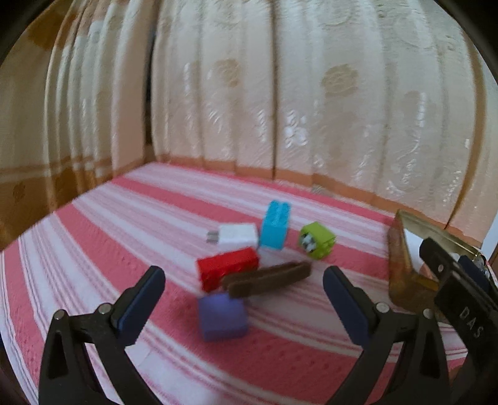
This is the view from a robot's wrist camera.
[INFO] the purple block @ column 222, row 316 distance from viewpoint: 141 mm.
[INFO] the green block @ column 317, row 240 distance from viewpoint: 223 mm.
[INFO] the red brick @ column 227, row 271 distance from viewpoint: 178 mm.
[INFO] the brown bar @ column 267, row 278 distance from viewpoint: 166 mm.
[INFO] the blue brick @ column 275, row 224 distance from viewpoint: 232 mm.
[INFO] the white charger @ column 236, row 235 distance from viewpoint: 231 mm.
